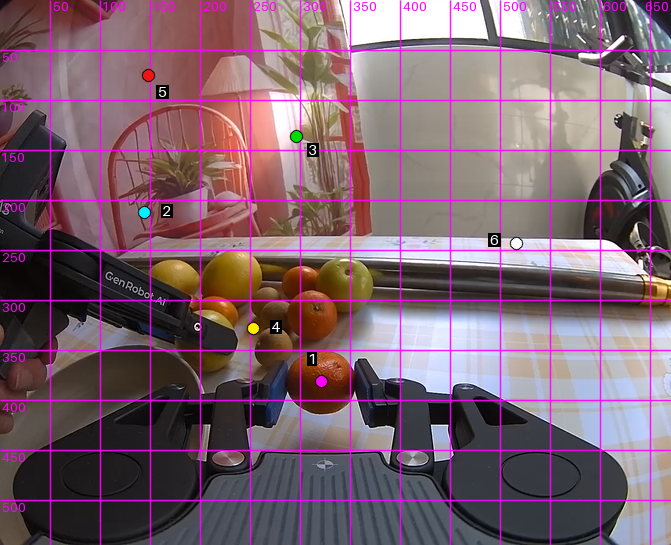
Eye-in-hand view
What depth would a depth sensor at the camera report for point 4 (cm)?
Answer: It's 27.0 centimetres away.
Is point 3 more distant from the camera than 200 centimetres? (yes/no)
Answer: no
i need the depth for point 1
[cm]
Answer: It's 12.5 centimetres away.
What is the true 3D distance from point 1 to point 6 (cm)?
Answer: They're about 35.1 centimetres apart.
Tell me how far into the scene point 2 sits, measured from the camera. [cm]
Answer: 70.6 centimetres, roughly.
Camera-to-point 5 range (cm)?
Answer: Point 5 sits about 56.8 centimetres away.
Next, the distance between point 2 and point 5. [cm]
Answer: 37.4 centimetres
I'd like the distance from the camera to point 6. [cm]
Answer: Estimated at 34.7 centimetres.
